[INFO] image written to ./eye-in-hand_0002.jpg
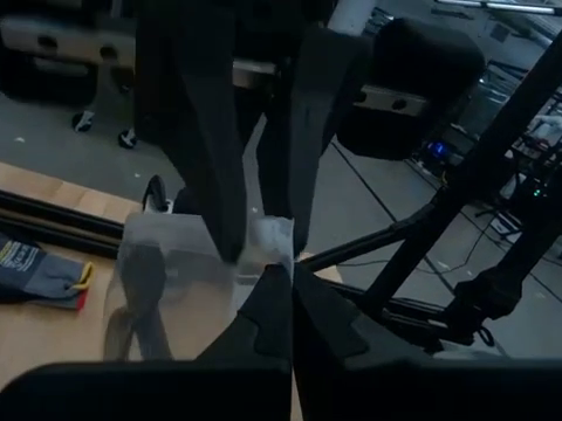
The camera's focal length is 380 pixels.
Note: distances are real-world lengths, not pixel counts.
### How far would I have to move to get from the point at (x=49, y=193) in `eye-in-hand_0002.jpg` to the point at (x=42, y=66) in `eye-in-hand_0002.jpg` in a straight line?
Approximately 579 millimeters

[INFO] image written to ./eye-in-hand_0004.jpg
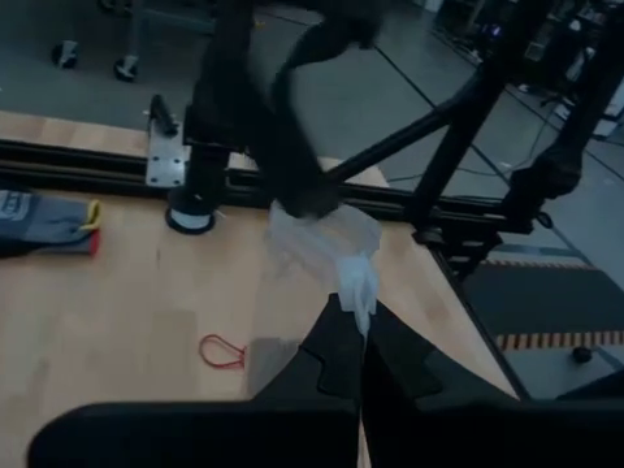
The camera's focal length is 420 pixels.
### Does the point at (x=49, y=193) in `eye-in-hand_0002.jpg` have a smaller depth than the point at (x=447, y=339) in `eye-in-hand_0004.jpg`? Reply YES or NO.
NO

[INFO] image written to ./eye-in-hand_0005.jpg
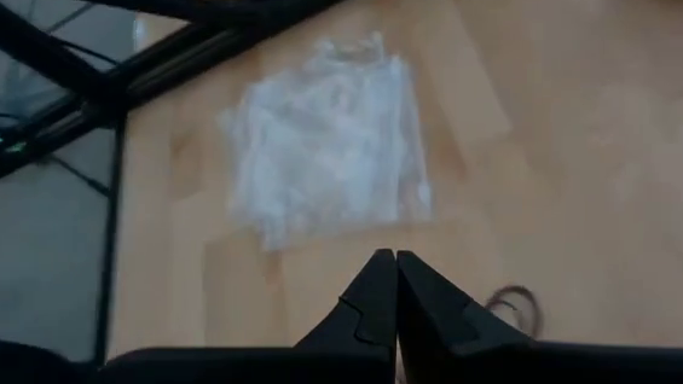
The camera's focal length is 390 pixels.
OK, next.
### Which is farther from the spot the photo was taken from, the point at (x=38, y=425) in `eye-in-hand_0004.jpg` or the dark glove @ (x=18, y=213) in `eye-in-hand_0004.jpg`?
The dark glove @ (x=18, y=213) in `eye-in-hand_0004.jpg`

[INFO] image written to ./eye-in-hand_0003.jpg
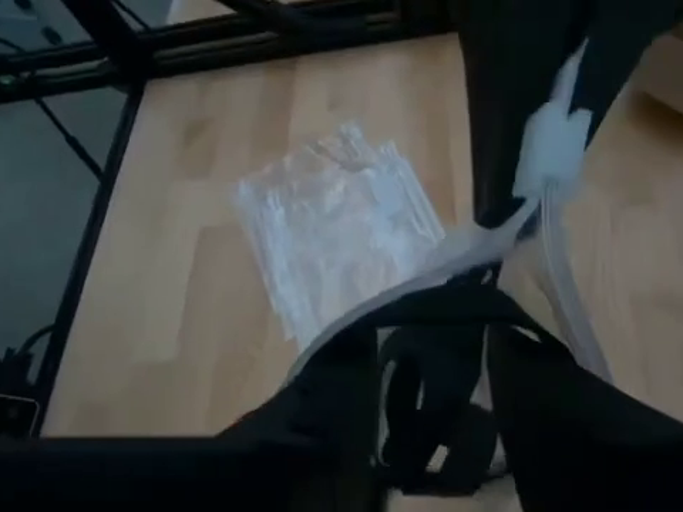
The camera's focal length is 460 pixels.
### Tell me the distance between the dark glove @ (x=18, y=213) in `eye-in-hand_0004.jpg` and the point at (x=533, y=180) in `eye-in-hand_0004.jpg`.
Approximately 799 millimeters

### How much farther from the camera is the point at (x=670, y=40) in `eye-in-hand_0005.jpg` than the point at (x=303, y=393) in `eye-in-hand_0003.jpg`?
207 millimeters

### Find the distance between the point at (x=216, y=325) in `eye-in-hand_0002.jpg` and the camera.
Approximately 134 millimeters

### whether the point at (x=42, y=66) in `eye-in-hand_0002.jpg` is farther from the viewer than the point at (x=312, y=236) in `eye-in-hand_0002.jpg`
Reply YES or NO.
NO

